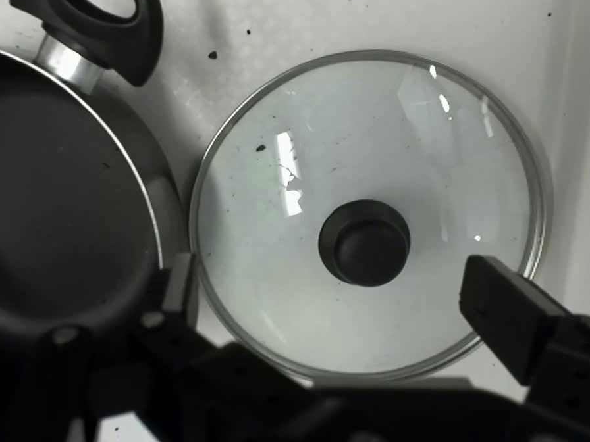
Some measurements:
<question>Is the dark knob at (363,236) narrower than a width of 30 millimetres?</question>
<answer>No</answer>
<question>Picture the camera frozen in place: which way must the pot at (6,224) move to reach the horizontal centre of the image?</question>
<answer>Right</answer>
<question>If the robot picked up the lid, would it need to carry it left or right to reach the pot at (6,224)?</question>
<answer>Left</answer>
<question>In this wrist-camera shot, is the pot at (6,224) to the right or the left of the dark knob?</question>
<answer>Left</answer>
